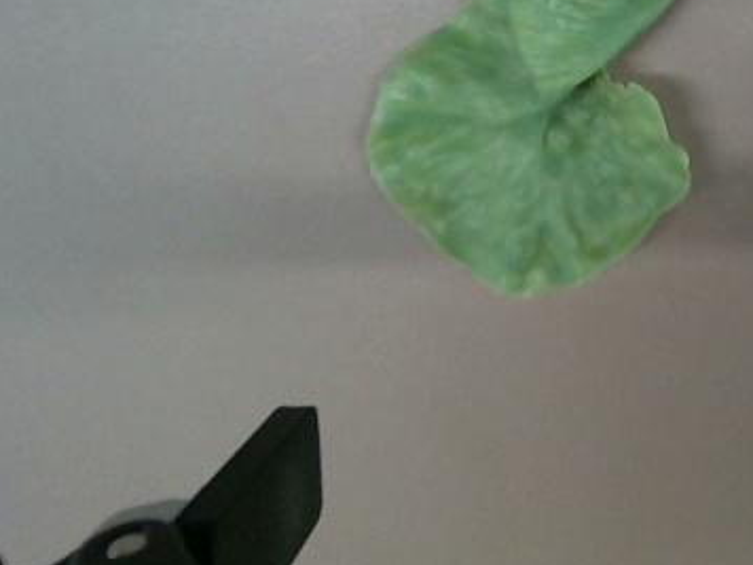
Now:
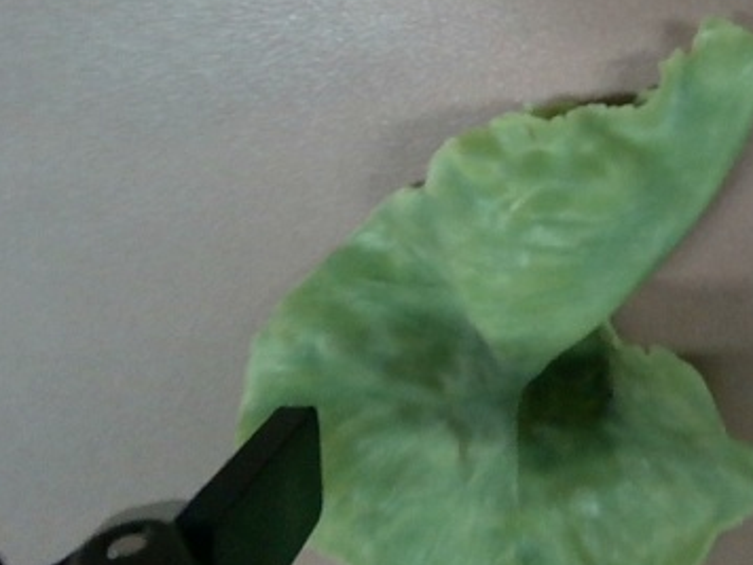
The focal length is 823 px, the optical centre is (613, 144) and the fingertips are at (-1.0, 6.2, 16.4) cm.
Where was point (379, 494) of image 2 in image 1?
[453, 187]
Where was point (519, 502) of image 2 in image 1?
[539, 191]
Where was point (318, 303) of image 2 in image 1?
[426, 59]
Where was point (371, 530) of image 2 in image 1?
[444, 211]
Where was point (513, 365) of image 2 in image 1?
[548, 91]
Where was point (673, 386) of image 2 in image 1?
[640, 110]
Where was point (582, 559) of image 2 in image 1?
[574, 229]
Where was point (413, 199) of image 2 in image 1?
out of view
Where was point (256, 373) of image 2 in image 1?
[384, 100]
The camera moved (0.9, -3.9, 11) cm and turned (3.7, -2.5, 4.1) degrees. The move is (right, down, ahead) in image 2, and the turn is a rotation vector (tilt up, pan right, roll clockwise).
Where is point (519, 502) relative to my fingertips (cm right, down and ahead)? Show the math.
In image 1: (539, 191)
Lens distortion: small
Without the rotation = (539, 191) rotated by (-3.7, 2.5, -4.1) degrees = (580, 248)
Parallax in y = 248 - 502 = -254 px
Pixels from centre = 248 - 144 = 104 px
Depth = (focal length · move down - pixels from centre · move ahead) / parallax = (823 · (-3.9) - 104 · 11) / (-254) = (-3209.7 - 1144) / (-254) = -4353.7 / (-254) = 17.1 cm
Right of the camera = (x - centre x) · depth / focal length = (519 - 613) · 17.1 / 823 = -2.0 cm
Down from the camera = (y - centre y) · depth / focal length = (502 - 144) · 17.1 / 823 = 7.4 cm
From the fingertips = (right, down, depth) - fingertips = (-2.0, 7.4, 17.1) - (-1.0, 6.2, 16.4) = (-1.0, 1.2, 0.7) cm
Between the fingers? maybe
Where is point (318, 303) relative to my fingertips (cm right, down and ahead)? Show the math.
In image 1: (426, 59)
Lens distortion: small
Without the rotation = (426, 59) rotated by (-3.7, 2.5, -4.1) degrees = (460, 125)
Parallax in y = 125 - 303 = -178 px
Pixels from centre = 125 - 144 = -19 px
Depth = (focal length · move down - pixels from centre · move ahead) / parallax = (823 · (-3.9) - (-19) · 11) / (-178) = (-3209.7 - (-209)) / (-178) = -3000.7 / (-178) = 16.9 cm
Right of the camera = (x - centre x) · depth / focal length = (318 - 613) · 16.9 / 823 = -6.1 cm
Down from the camera = (y - centre y) · depth / focal length = (303 - 144) · 16.9 / 823 = 3.3 cm
From the fingertips = (right, down, depth) - fingertips = (-6.1, 3.3, 16.9) - (-1.0, 6.2, 16.4) = (-5.1, -2.9, 0.5) cm
Between the fingers? no
